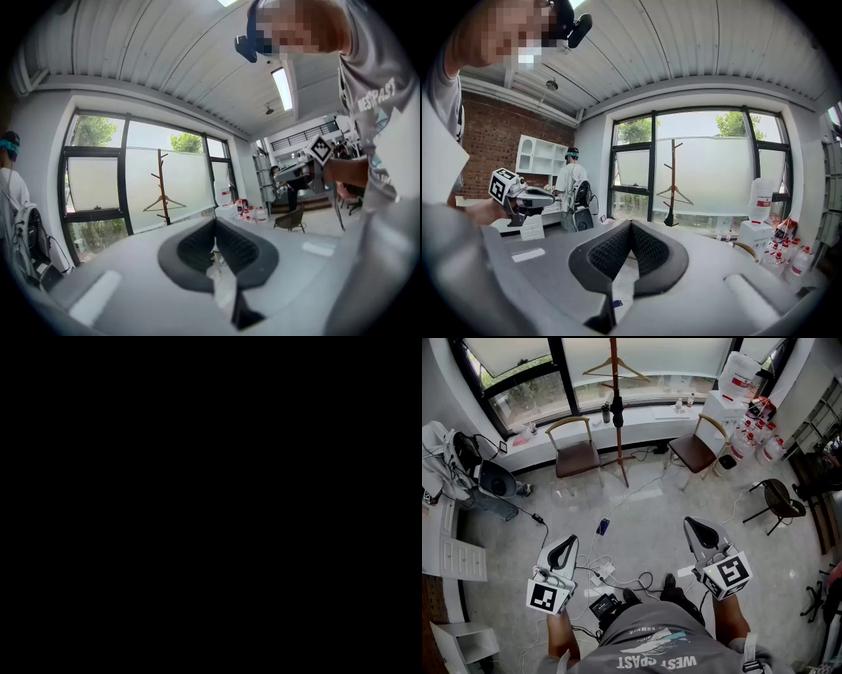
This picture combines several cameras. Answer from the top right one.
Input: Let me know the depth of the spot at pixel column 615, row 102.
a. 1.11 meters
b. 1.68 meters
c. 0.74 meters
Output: b
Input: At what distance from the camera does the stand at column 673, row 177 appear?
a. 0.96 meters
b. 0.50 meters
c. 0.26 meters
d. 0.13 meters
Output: a
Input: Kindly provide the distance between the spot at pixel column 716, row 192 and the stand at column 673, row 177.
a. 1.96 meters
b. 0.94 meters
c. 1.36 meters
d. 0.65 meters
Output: b
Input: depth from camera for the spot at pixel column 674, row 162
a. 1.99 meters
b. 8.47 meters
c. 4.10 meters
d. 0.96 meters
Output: d
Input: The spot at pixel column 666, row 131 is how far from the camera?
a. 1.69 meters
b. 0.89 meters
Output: a
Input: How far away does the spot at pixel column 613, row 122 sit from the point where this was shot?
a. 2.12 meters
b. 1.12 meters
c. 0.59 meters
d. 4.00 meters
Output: a
